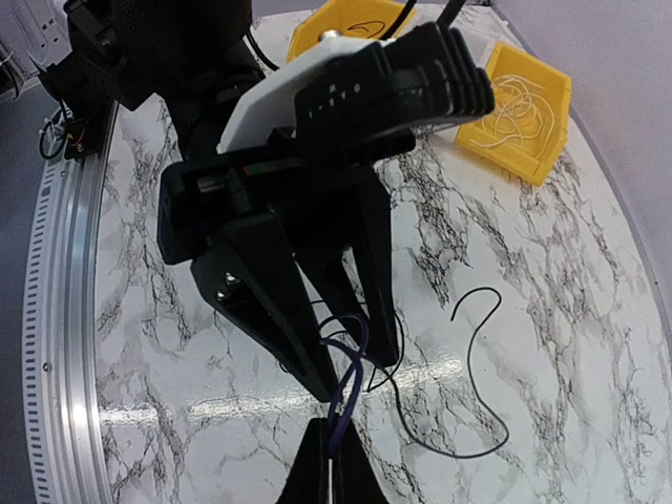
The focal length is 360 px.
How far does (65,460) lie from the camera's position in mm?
287

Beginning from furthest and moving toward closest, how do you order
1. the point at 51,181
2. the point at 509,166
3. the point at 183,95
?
the point at 51,181 > the point at 509,166 > the point at 183,95

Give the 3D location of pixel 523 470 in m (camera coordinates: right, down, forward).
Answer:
(0.201, 0.228, 0.286)

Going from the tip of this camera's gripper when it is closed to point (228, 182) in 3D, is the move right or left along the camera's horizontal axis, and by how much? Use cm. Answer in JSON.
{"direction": "left", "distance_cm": 3.7}

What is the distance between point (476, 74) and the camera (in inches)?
2.95

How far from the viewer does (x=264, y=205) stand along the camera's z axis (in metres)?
0.125

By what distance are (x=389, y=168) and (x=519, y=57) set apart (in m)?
0.256

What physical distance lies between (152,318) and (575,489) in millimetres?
504

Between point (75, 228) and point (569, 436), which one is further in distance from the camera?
point (75, 228)

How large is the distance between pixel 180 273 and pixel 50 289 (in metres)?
0.191

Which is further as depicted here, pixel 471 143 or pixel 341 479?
pixel 471 143

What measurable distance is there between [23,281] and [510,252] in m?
0.618

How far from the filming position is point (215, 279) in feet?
0.479

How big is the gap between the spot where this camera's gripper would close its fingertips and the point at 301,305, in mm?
48

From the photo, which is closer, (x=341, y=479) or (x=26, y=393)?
(x=341, y=479)

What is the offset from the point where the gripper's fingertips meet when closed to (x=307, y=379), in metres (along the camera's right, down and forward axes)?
(-0.009, 0.001, 0.046)

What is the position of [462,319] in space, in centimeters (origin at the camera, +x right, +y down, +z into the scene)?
(13.8, 7.2, 34.9)

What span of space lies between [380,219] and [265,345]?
0.241 feet

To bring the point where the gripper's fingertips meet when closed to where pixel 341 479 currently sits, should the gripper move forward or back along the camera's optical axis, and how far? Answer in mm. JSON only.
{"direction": "back", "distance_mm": 29}

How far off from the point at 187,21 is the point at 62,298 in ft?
1.289

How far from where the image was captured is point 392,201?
15.75 inches

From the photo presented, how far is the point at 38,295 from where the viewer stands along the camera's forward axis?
1.181ft

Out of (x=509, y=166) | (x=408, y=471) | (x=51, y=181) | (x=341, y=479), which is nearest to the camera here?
(x=341, y=479)

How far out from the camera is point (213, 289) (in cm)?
15.1

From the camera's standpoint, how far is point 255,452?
302 mm

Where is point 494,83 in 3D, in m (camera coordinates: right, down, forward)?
(0.239, -0.238, 0.446)

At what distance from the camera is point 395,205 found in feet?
1.305
